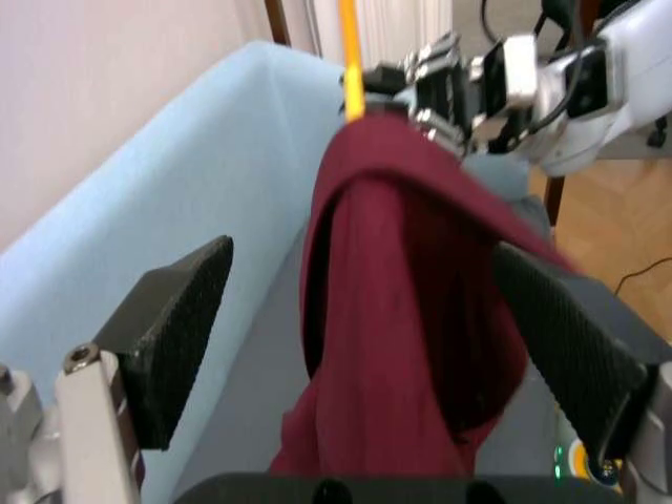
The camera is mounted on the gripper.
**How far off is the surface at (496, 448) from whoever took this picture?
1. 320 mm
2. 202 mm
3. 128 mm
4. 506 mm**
4. 506 mm

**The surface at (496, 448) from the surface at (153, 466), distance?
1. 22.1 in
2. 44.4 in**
1. 22.1 in

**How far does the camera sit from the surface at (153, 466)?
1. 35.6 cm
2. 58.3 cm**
2. 58.3 cm

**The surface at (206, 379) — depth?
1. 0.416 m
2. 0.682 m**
2. 0.682 m

